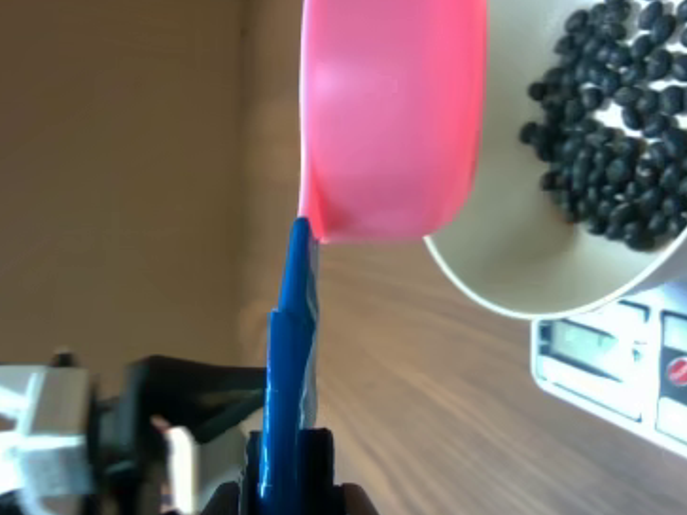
[INFO] the spot at pixel x=171, y=271/the spot at pixel x=449, y=428 closer to camera: The spot at pixel x=449, y=428.
[INFO] the spot at pixel x=665, y=286 depth: 26.4 cm.
[INFO] the spot at pixel x=667, y=358 depth: 26.7 cm.
[INFO] true distance the spot at pixel x=426, y=296 to the spot at pixel x=25, y=122: 66.6 cm.
[INFO] d(the spot at pixel x=665, y=286, the spot at pixel x=171, y=271): 79.8 cm.
